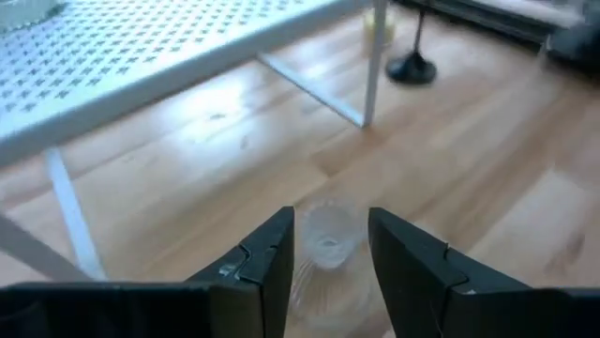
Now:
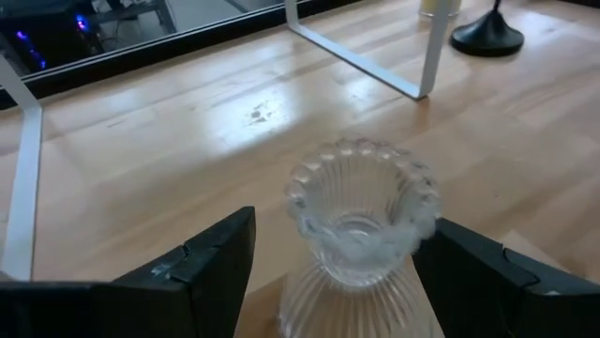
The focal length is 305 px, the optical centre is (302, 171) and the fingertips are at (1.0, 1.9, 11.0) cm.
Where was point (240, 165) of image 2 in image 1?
[241, 189]
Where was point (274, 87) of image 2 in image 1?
[255, 119]
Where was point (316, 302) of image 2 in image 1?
[309, 278]
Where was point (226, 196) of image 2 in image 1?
[235, 214]
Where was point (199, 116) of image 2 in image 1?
[200, 148]
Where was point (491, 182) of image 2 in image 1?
[408, 191]
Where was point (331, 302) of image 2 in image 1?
[317, 277]
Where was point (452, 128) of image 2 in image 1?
[385, 151]
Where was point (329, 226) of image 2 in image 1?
[315, 243]
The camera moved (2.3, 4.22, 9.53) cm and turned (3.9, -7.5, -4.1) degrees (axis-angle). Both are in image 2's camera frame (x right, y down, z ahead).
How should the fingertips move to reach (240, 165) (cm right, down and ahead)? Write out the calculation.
Same point in image 1: (241, 189)
Lens distortion: small
Without the rotation = (241, 189) rotated by (-3.9, 7.5, 4.1) degrees = (280, 207)
Disparity in y = 207 − 165 = 42 px
Pixels from centre = 207 − 171 = 36 px
Depth = (focal length × move down − pixels from centre × move ahead) ÷ disparity = (305 × 4.22 − 36 × 9.53) ÷ 42 = (1287.1 − 343.08) ÷ 42 = 944.02 ÷ 42 = 22.5 cm
Right of the camera = (x − centre x) × depth ÷ focal length = (240 − 302) × 22.5 ÷ 305 = -4.6 cm
Down from the camera = (y − centre y) × depth ÷ focal length = (165 − 171) × 22.5 ÷ 305 = -0.4 cm
Offset = (right, down, depth) − fingertips = (-4.6, -0.4, 22.5) − (1.0, 1.9, 11.0) = (-5.6, -2.3, 11.5) cm
Would closing now pinch that exact spot? no
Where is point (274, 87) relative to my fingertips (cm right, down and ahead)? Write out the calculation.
Same point in image 1: (255, 119)
Lens distortion: small
Without the rotation = (255, 119) rotated by (-3.9, 7.5, 4.1) degrees = (299, 139)
Disparity in y = 139 − 87 = 52 px
Pixels from centre = 139 − 171 = -32 px
Depth = (focal length × move down − pixels from centre × move ahead) ÷ disparity = (305 × 4.22 − (-32) × 9.53) ÷ 52 = (1287.1 − (-304.96)) ÷ 52 = 1592.06 ÷ 52 = 30.6 cm
Right of the camera = (x − centre x) × depth ÷ focal length = (274 − 302) × 30.6 ÷ 305 = -2.8 cm
Down from the camera = (y − centre y) × depth ÷ focal length = (87 − 171) × 30.6 ÷ 305 = -8.4 cm
Offset = (right, down, depth) − fingertips = (-2.8, -8.4, 30.6) − (1.0, 1.9, 11.0) = (-3.8, -10.3, 19.6) cm
Would closing now pinch that exact spot? no
